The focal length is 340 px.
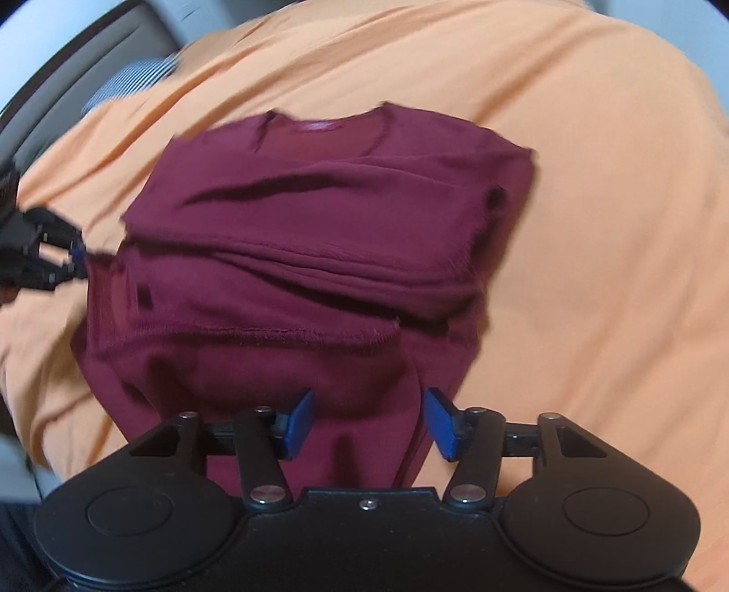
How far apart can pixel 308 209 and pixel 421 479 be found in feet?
0.741

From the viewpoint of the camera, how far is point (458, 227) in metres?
0.239

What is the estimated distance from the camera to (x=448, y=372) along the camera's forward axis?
20.4cm

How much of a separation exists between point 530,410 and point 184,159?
43.9cm

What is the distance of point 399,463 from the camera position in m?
0.188

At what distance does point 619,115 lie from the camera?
23.8cm

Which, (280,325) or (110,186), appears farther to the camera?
(110,186)

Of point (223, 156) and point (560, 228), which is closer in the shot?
point (560, 228)

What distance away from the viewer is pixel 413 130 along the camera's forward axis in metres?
0.289

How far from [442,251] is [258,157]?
0.696 ft

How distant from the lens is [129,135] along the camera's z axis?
1.692 ft

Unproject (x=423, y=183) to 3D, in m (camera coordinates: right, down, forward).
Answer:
(0.040, -0.105, 0.262)

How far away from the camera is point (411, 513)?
0.052 m

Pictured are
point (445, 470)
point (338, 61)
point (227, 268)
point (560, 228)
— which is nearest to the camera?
point (445, 470)

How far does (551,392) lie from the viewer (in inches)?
7.07

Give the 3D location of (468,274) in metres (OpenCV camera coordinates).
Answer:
(0.061, -0.024, 0.213)

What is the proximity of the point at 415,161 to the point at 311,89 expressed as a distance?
242mm

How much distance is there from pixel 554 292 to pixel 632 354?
0.227 ft

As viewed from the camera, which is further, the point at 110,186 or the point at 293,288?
the point at 110,186

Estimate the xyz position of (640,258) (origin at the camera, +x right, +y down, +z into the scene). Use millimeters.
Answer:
(195, -39, 192)

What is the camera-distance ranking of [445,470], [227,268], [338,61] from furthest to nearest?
[338,61]
[227,268]
[445,470]

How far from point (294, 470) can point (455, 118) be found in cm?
32.5

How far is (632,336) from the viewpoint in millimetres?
175
